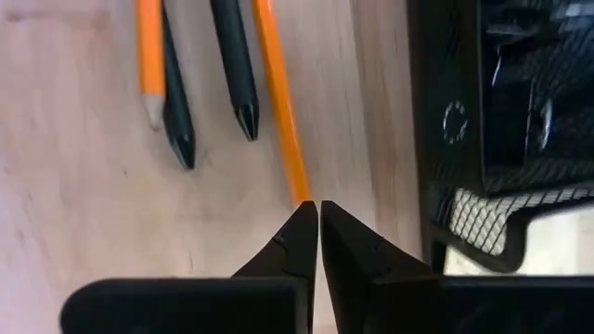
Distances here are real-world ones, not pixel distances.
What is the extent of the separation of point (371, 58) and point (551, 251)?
0.126 metres

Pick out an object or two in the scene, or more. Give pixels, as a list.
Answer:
- black wire-mesh organizer (483, 139)

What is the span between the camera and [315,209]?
0.319 ft

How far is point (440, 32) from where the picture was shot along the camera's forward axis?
11.4 centimetres

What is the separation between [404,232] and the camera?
13.5cm

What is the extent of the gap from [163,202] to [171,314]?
9.3 centimetres

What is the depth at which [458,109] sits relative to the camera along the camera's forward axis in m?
0.120

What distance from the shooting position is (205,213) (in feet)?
0.400

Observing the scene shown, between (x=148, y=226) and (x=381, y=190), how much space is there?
0.097 meters

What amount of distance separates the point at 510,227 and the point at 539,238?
0.231ft

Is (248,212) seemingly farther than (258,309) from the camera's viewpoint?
Yes

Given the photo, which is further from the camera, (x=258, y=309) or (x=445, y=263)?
(x=445, y=263)

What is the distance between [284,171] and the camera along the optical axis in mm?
123

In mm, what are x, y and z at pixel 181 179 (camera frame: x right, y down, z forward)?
(-45, 5, 118)

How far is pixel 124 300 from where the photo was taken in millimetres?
33

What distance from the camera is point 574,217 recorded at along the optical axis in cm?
14.0

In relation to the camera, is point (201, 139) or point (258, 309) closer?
point (258, 309)

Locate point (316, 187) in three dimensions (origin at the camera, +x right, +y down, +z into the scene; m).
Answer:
(0.009, 0.009, 0.126)
